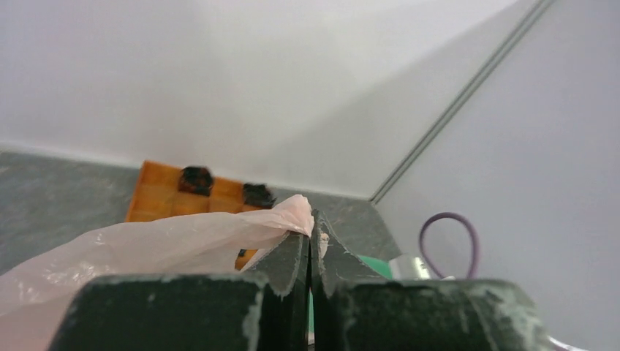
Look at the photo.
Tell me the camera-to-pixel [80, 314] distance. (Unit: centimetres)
3.1 centimeters
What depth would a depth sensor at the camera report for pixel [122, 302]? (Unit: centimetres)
3.1 centimeters
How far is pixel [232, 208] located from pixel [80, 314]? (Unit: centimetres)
82.9 centimeters
